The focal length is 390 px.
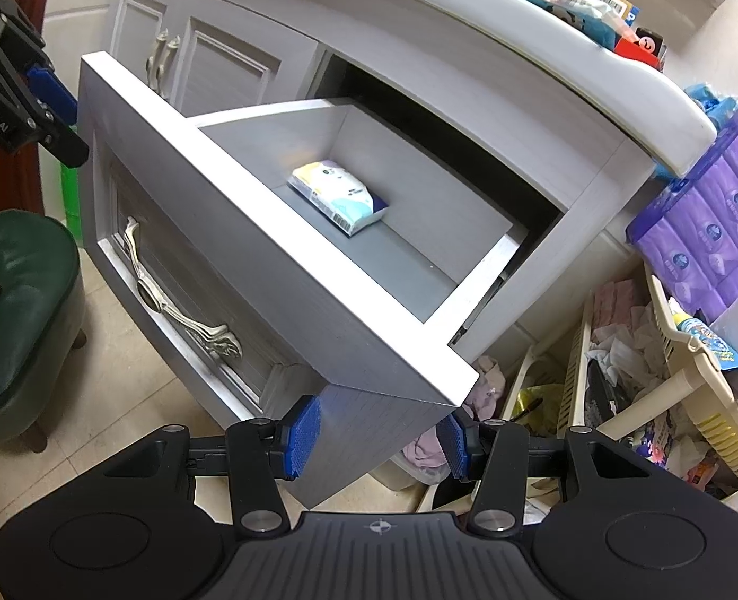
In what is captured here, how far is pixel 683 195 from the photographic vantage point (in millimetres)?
382

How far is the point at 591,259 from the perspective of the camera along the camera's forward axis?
66.5 centimetres

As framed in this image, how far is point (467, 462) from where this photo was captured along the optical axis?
0.090 meters

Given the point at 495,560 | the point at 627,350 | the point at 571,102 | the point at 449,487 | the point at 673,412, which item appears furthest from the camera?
the point at 449,487

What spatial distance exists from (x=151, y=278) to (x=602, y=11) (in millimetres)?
404

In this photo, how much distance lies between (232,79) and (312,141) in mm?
160

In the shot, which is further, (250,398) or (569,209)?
(569,209)

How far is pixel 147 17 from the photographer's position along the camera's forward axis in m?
0.463

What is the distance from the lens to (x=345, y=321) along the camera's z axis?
115 mm

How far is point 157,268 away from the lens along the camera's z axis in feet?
0.612

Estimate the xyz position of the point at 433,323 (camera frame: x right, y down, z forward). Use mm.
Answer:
(38, 14, 232)

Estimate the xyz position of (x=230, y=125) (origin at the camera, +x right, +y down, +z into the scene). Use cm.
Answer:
(-11.7, -14.7, 29.7)

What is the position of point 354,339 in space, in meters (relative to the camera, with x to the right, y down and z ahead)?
(-0.004, 0.012, 0.116)

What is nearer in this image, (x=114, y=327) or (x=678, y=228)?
(x=678, y=228)

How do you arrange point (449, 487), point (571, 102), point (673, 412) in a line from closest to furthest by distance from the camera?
1. point (571, 102)
2. point (673, 412)
3. point (449, 487)

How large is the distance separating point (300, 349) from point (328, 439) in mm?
44

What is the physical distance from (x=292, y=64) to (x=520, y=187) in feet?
0.933

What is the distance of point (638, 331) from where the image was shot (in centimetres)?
50.3

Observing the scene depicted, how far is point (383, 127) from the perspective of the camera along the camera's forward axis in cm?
40.4

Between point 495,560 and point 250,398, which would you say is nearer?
point 495,560

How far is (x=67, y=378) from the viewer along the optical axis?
613mm

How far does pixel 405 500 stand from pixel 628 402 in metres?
0.480

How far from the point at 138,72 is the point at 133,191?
1.911 feet
